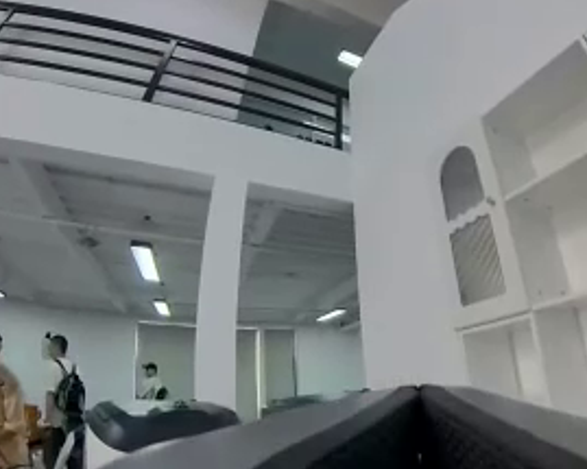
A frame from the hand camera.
**Tell me whether the point at (x=361, y=214) is closer to the camera than the point at (x=409, y=169).**
No

**How far is the point at (x=153, y=227) from where the picture was taken?**
10.8 ft

**Range to the point at (x=358, y=59)?**
15.1 ft

**Okay, the point at (x=321, y=11) versus the point at (x=145, y=297): which one's closer to the camera?**
The point at (x=321, y=11)

